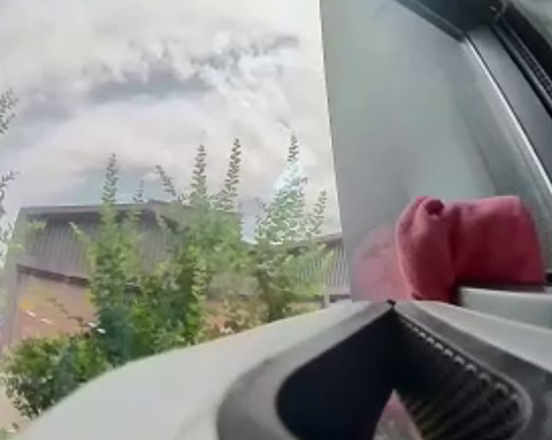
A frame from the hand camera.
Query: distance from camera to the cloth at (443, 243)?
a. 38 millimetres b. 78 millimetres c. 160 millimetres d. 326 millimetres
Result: c
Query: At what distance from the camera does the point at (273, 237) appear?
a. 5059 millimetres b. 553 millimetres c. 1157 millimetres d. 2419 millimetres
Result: d
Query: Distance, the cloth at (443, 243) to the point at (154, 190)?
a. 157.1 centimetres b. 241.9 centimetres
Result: b
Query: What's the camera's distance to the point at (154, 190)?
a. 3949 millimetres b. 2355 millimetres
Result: b
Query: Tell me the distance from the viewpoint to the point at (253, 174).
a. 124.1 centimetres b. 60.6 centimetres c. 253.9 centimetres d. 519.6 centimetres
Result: c
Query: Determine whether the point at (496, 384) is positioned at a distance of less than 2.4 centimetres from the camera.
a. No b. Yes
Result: a
